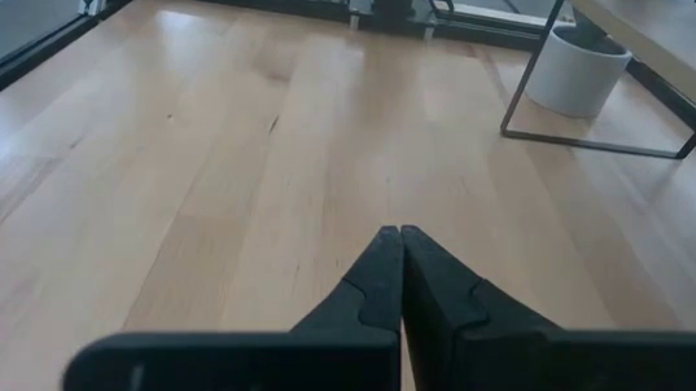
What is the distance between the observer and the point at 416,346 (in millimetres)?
85

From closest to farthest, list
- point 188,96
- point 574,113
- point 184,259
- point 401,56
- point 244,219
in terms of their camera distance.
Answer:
1. point 184,259
2. point 244,219
3. point 188,96
4. point 574,113
5. point 401,56

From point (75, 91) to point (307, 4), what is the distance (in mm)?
319

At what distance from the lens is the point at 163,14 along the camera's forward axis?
1.692ft

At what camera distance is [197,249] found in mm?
258

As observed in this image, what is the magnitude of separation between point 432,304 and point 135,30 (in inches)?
20.37

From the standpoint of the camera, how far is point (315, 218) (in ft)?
0.95

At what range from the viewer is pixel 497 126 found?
0.42 metres

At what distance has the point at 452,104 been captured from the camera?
0.44 m

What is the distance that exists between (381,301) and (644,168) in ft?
1.44

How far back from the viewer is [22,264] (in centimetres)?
23.5

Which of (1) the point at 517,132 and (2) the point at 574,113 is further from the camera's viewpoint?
(2) the point at 574,113

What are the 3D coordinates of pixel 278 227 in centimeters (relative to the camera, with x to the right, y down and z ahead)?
(-4.6, 2.1, 27.9)

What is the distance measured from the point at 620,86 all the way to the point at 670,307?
379 mm

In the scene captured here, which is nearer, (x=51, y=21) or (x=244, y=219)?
(x=244, y=219)

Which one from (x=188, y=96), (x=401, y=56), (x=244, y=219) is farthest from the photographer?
(x=401, y=56)

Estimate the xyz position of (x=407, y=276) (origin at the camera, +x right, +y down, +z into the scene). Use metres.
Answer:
(0.012, 0.017, 0.086)

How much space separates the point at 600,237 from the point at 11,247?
0.39 meters

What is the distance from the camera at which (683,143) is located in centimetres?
44.6

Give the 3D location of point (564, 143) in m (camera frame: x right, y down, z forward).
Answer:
(0.217, -0.053, 0.407)

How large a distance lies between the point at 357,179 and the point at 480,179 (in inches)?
4.19

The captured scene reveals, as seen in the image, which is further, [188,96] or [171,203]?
[188,96]

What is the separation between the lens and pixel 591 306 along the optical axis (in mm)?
263
